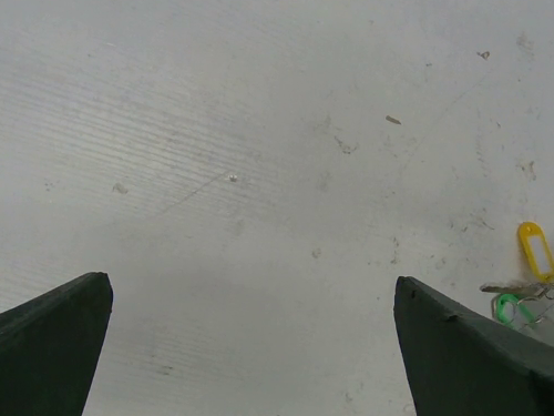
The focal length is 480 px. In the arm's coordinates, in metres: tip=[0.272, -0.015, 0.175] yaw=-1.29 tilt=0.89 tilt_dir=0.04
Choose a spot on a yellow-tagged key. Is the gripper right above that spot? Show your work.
Yellow-tagged key: at (533, 240)
Going straight down, the gripper lands at: (191, 246)
Offset right in the picture ~ 0.269 m
Offset up in the picture ~ 0.002 m
Picture right, in the arm's axes = (cos(yaw), sin(yaw)) = (cos(-1.29), sin(-1.29)) = (0.277, -0.961)
Picture up, in the arm's axes = (-sin(yaw), cos(yaw)) = (0.961, 0.277)
Move = offset right * picture right + offset up * picture up = 0.269 * (0.277, -0.961) + 0.002 * (0.961, 0.277) = (0.076, -0.258) m
New position = tip + move = (0.272, -0.015) + (0.076, -0.258) = (0.348, -0.273) m
Distance to move = sqrt(0.076**2 + (-0.258)**2) = 0.269 m
Lined up (within 0.02 m)? 0.269 >= 0.02, so no
